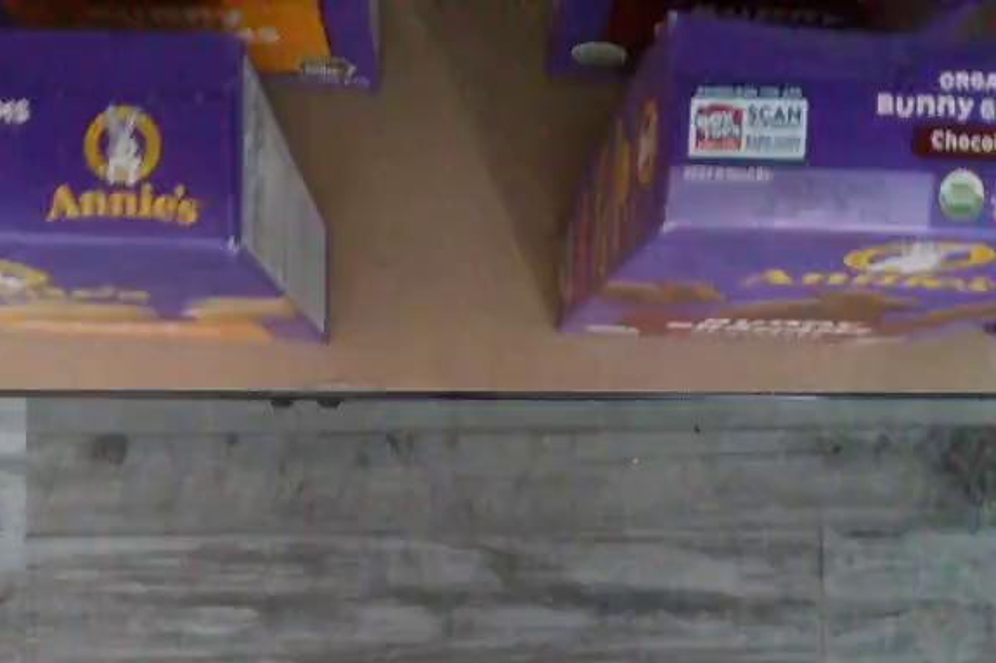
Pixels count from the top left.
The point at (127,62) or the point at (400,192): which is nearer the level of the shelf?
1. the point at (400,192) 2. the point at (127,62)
1.
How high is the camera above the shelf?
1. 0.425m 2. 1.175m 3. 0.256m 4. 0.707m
1.
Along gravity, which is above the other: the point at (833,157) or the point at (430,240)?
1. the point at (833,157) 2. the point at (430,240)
1.
